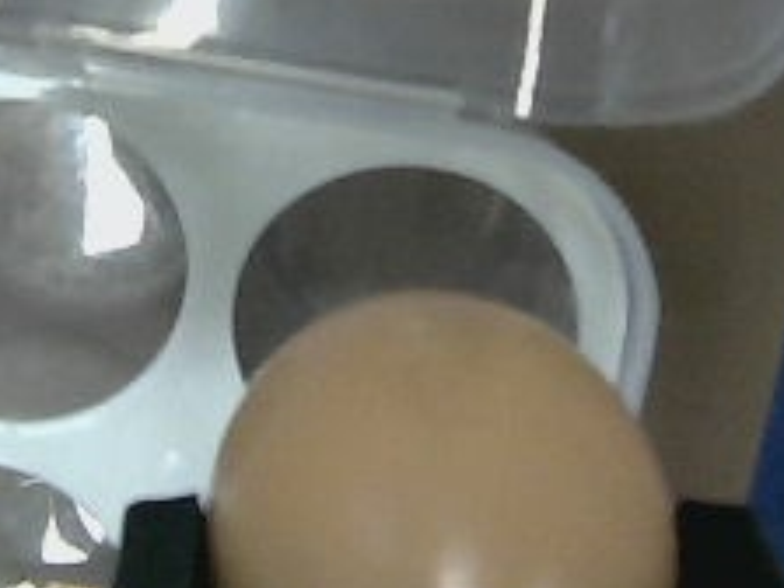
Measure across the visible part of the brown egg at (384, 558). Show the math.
Physical size ≈ 3.9 cm
Endpoints: (211, 558), (677, 558)
Size in pixels = 677 - 211 = 466 px
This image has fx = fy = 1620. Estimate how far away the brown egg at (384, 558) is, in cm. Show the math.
Depth = focal length * physical size / size in pixels = 1620 * 3.9 / 466 = 13.6 cm
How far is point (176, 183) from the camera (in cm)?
18.4
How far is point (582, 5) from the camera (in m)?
0.207
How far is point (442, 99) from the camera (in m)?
0.186
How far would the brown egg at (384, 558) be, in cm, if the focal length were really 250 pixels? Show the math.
Depth = focal length * physical size / size in pixels = 250 * 3.9 / 466 = 2.1 cm
